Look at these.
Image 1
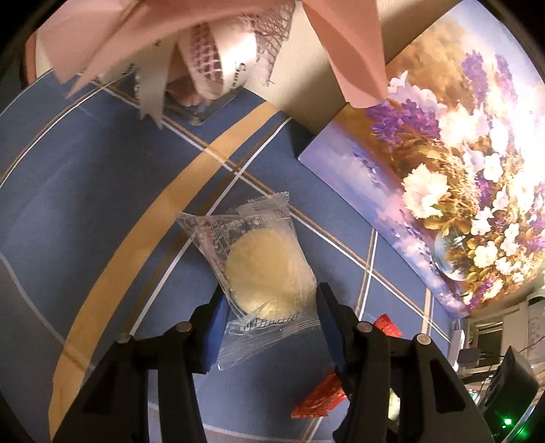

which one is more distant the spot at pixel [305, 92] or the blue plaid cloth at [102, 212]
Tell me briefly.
Farther: the spot at pixel [305, 92]
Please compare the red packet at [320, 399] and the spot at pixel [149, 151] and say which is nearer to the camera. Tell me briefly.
Going with the red packet at [320, 399].
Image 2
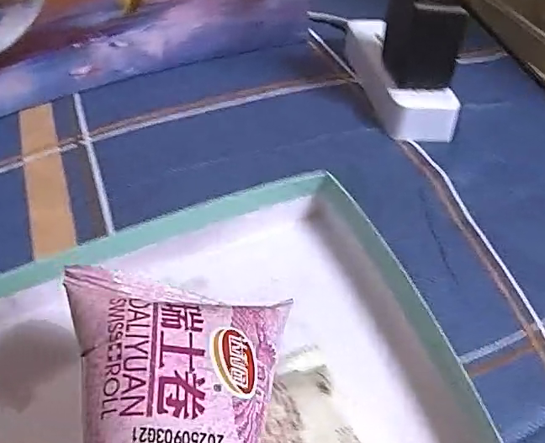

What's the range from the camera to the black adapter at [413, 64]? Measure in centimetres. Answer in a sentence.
I'd say 31.5 centimeters.
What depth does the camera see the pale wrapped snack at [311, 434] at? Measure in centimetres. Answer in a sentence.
That's 18.8 centimeters.
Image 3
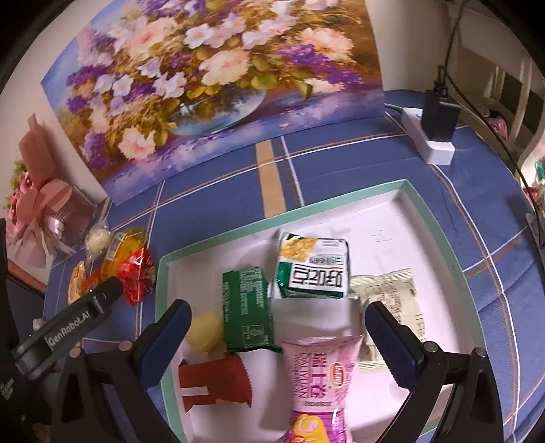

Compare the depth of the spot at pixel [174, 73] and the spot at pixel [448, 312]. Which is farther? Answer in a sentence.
The spot at pixel [174, 73] sits farther back.
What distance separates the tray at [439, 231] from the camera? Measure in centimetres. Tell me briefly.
About 15.2 centimeters from the camera.
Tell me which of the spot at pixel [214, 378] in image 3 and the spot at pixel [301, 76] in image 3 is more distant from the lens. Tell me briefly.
Probably the spot at pixel [301, 76] in image 3.
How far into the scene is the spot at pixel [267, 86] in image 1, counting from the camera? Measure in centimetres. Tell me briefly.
25.4 centimeters.
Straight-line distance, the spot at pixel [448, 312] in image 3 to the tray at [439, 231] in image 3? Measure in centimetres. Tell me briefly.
About 7.7 centimeters apart.
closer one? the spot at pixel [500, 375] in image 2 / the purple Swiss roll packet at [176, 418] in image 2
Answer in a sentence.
The purple Swiss roll packet at [176, 418] in image 2 is closest.
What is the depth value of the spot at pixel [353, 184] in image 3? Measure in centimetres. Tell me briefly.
Maybe 23.6 centimeters.
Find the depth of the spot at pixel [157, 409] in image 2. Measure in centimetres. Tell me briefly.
10.2 centimeters, roughly.
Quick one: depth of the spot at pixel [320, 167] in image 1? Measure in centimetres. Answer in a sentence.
It's roughly 25.0 centimeters from the lens.
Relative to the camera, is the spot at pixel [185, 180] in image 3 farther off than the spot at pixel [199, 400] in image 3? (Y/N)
Y
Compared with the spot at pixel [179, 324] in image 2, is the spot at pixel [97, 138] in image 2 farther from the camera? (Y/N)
Y
